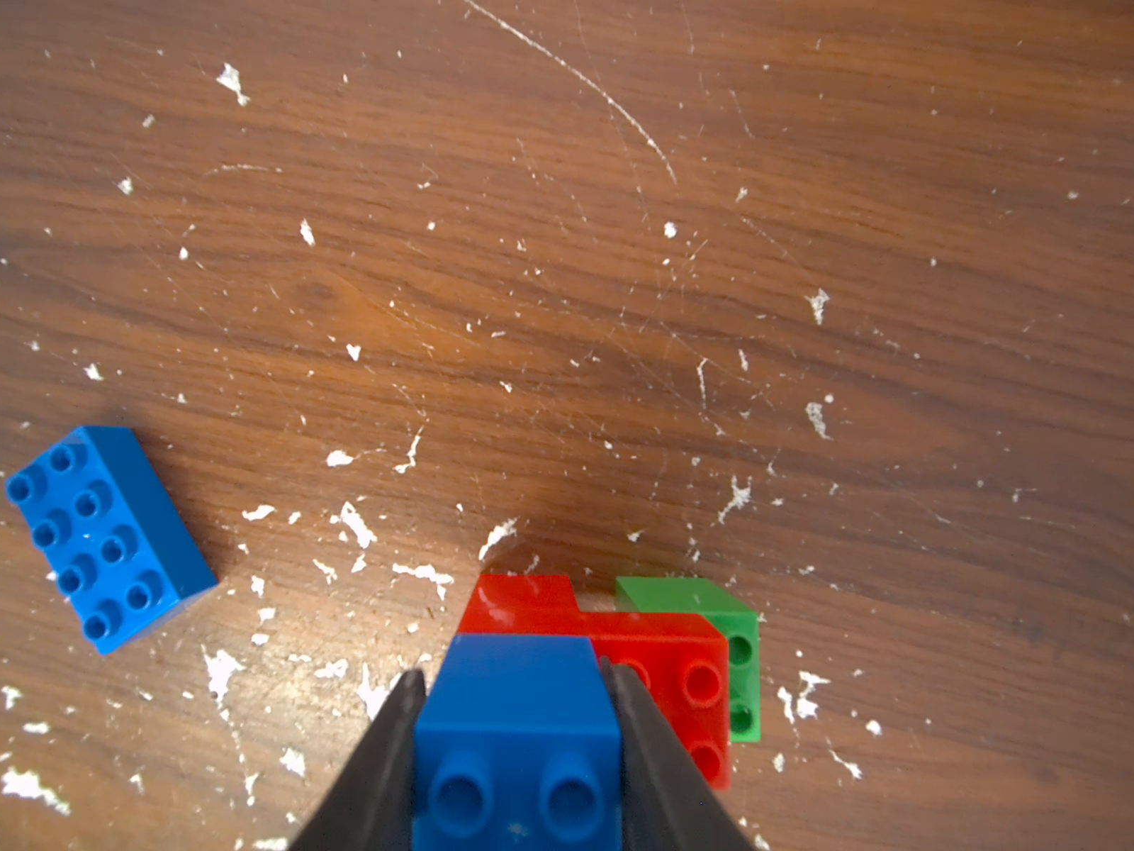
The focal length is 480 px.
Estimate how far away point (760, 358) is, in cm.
16.4
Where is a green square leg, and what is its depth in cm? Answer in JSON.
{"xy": [674, 595], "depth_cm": 14.3}
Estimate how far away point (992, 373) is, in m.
0.16
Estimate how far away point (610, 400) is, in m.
0.17
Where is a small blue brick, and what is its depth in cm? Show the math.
Pixel: (107, 530)
Edge pixels: (57, 444), (159, 623)
Size in the image = √((159 - 57)² + (623 - 444)²) = 206 px
Physical size ≈ 6.5 cm
Distance from the camera = focal length · physical size / size in the image = 480 · 6.5 / 206 = 15.1 cm
